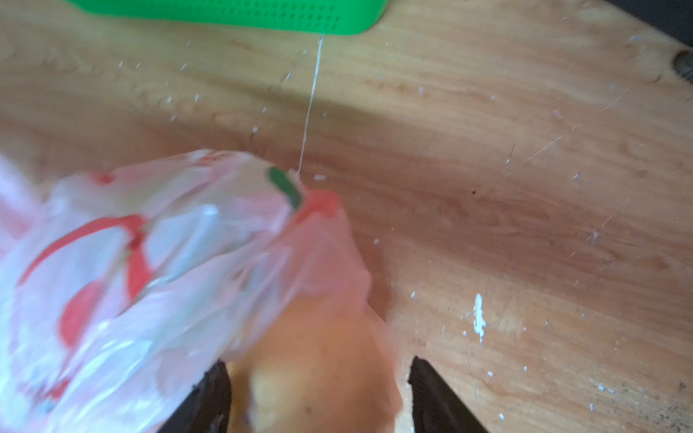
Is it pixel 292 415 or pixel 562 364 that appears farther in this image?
pixel 562 364

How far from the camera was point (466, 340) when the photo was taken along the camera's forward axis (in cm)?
22.5

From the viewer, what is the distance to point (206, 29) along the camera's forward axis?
0.837 feet

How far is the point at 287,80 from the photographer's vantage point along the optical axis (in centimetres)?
24.9

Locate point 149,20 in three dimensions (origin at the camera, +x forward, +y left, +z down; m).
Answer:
(0.257, 0.191, -0.178)

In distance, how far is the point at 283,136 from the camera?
24.3cm

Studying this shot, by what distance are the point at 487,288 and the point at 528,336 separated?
0.042m

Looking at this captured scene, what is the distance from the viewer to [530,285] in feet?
0.752

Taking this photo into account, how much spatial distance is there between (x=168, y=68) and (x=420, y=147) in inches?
9.49

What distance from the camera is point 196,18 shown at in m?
0.237

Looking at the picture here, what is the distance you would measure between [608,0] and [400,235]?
0.246 meters

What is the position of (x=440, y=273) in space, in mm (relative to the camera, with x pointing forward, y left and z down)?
(230, -72, 42)

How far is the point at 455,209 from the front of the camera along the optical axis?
23.6 cm

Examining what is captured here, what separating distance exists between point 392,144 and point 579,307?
17.9 cm

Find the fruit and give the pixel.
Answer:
[320, 319]

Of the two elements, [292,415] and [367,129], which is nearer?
[292,415]

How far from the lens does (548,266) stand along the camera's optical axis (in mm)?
231

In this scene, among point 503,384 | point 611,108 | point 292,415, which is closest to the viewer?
point 292,415
